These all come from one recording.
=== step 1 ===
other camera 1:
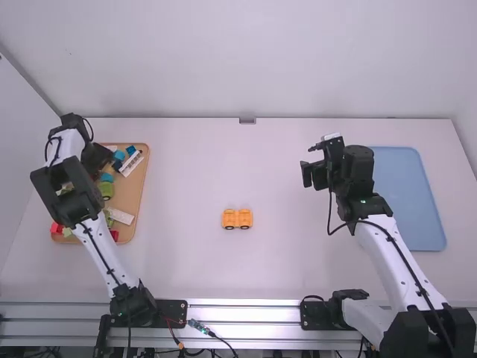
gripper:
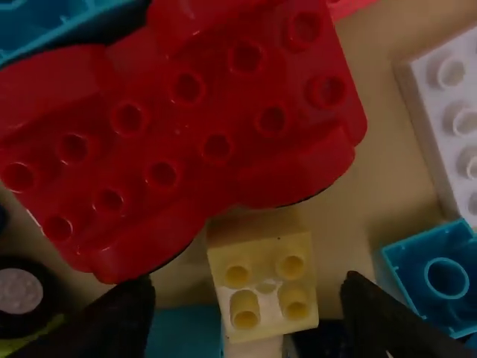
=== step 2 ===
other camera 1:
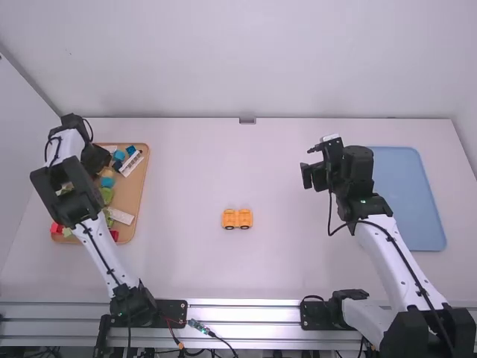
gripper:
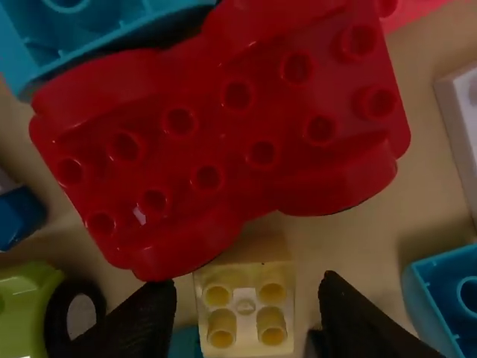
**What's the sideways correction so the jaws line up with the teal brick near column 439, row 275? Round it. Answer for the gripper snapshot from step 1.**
Roughly 3 inches right for the teal brick near column 439, row 275.

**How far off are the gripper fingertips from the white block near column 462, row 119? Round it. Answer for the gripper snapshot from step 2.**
My estimate: 3 inches.

